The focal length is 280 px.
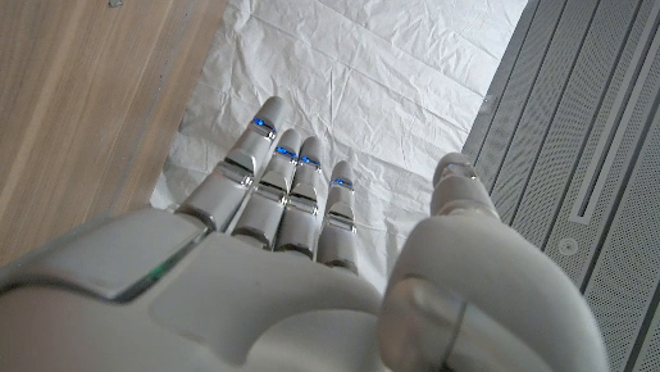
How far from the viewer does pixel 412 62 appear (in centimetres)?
87.9

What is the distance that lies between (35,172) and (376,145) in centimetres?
75.5

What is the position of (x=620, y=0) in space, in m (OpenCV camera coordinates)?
(1.442, -0.848, 1.359)

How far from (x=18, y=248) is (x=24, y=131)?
0.412 ft

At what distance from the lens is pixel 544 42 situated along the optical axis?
1.70 meters

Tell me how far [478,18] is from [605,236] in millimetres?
961

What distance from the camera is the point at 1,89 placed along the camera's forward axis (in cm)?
20.1

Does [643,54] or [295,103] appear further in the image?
[643,54]

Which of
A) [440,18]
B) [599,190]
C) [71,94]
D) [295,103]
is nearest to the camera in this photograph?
[71,94]

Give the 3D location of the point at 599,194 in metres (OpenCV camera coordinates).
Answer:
(1.161, 0.033, 1.191)

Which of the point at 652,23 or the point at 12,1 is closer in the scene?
the point at 12,1

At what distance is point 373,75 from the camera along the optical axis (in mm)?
851

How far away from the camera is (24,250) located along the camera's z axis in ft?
0.99

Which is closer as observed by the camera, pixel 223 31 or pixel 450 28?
pixel 223 31

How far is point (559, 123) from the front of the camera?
56.95 inches

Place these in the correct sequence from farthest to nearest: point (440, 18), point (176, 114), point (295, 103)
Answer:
1. point (440, 18)
2. point (295, 103)
3. point (176, 114)

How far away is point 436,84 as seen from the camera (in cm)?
91.2

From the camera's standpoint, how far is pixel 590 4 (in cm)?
149.9

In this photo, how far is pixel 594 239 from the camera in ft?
3.78

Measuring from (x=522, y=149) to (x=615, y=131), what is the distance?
1.378 ft

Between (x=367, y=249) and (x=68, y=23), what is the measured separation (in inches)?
33.45

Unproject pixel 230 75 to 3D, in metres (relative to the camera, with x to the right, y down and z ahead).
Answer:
(-0.258, -0.266, 0.743)

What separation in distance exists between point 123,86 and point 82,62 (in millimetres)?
98
